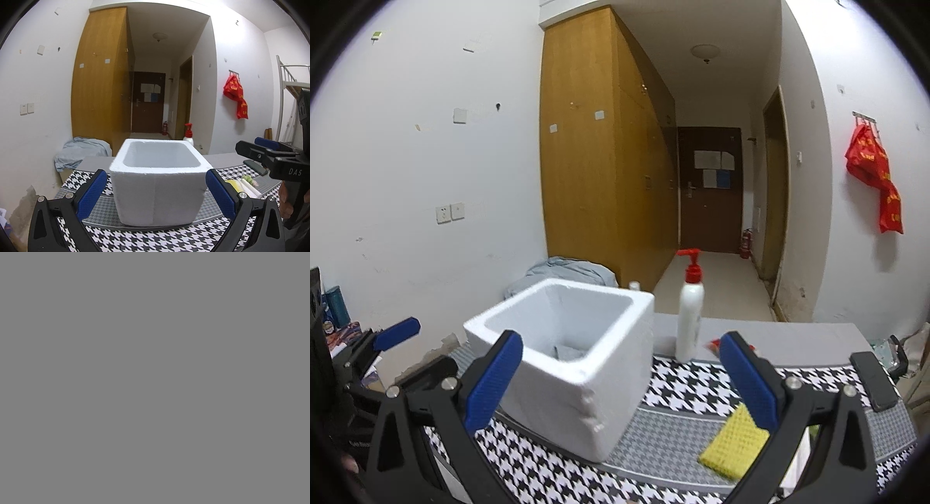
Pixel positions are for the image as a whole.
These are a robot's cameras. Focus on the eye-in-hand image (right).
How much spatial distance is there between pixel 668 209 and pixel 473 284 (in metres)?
2.469

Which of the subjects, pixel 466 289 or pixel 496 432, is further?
pixel 466 289

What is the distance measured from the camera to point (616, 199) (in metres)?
1.427

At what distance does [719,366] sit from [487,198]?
1.358m

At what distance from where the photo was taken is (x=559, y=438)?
220 mm

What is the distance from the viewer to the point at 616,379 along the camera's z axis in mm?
212

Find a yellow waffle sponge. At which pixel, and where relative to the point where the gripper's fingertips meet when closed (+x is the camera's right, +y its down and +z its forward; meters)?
(734, 442), offset (0.138, 0.181, 0.074)

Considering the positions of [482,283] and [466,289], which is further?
[482,283]

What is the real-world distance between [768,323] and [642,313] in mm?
392

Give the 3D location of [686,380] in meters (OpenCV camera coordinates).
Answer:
(0.110, 0.192, 0.349)

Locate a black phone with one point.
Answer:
[874,382]

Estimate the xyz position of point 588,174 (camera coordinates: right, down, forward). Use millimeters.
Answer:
(-205, -576, 1440)

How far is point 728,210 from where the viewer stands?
3.433 m

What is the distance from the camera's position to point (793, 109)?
1140 millimetres

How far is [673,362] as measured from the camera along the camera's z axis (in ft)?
1.298

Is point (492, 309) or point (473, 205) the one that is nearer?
point (492, 309)

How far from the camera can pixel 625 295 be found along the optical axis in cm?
30.7

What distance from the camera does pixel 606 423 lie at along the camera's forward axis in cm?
20.1

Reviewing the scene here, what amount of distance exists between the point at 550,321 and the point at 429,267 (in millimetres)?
966

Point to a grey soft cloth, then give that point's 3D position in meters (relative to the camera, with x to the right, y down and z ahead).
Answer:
(573, 270), at (-0.307, 0.043, 1.543)
